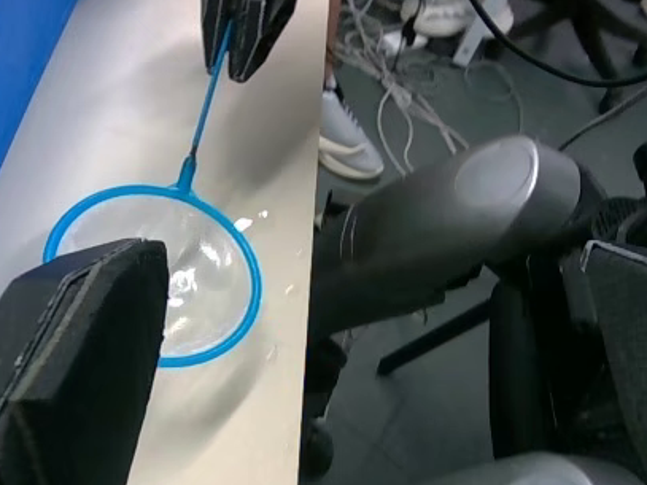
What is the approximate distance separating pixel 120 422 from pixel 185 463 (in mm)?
156

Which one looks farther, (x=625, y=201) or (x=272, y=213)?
(x=625, y=201)

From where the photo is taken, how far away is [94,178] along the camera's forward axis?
0.288 meters

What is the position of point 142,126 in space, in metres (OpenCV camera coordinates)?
(-0.091, -0.058, 0.316)

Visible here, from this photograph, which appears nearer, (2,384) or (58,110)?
(2,384)

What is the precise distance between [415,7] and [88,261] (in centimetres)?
152.2

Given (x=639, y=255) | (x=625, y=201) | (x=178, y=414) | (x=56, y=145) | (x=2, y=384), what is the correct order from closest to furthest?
1. (x=2, y=384)
2. (x=639, y=255)
3. (x=178, y=414)
4. (x=56, y=145)
5. (x=625, y=201)

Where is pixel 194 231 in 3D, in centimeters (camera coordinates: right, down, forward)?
(-5.7, -0.5, 27.6)

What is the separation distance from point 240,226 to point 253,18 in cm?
8.9

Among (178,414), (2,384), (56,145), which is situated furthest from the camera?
(56,145)

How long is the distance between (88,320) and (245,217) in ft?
0.742

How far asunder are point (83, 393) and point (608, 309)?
0.075m

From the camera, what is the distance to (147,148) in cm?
30.8

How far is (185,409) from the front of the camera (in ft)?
0.757

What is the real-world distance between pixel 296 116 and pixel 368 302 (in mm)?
227

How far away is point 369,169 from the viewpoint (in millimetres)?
1229

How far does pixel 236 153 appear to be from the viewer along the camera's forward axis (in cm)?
32.0

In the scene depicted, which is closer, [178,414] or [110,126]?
[178,414]

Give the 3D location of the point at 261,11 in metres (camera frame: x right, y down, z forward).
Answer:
(-0.025, -0.094, 0.261)

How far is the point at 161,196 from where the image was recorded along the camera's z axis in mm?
286

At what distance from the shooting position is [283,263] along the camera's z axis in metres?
0.279

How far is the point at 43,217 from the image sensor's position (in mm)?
268

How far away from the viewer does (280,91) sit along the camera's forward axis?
36.3cm
